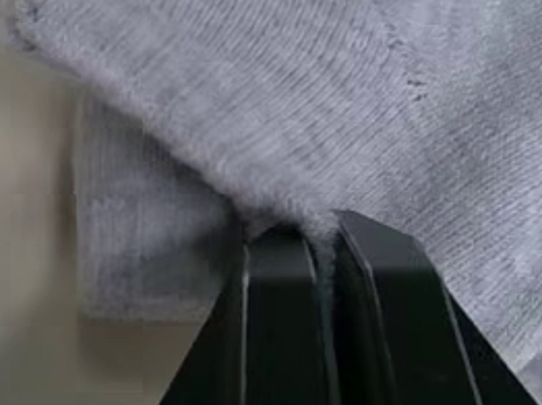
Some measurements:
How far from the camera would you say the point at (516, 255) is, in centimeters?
11 centimeters.

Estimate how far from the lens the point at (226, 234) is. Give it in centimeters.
10 centimeters.

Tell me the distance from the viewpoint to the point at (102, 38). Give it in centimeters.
9 centimeters.

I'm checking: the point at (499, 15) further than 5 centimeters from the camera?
Yes.

